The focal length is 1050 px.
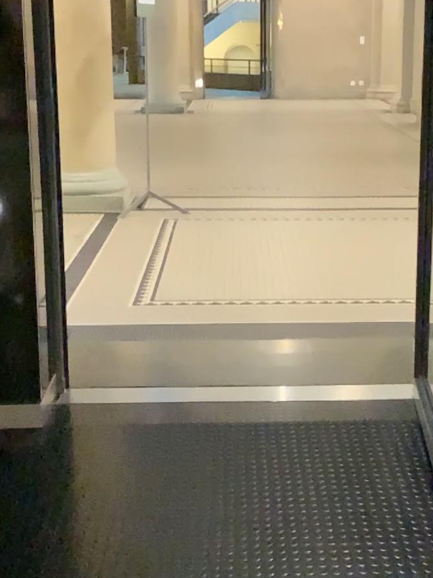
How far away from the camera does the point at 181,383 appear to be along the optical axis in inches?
162

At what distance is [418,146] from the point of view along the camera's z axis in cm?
305

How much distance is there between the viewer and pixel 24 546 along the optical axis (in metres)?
2.95

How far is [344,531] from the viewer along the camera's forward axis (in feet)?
9.77

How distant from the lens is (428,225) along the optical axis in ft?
10.1

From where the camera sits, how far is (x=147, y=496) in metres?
3.21

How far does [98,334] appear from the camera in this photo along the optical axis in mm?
4690

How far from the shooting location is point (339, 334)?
4.61 meters
